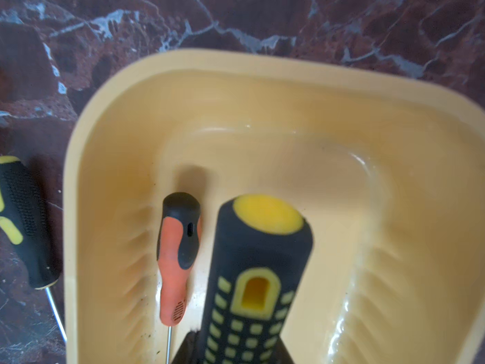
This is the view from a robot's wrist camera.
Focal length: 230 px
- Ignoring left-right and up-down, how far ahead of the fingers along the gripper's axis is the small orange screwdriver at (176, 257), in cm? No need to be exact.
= 4
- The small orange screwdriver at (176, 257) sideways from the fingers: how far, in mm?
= left: 32
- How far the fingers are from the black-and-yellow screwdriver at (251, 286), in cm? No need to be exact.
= 5
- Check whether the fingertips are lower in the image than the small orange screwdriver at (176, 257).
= yes
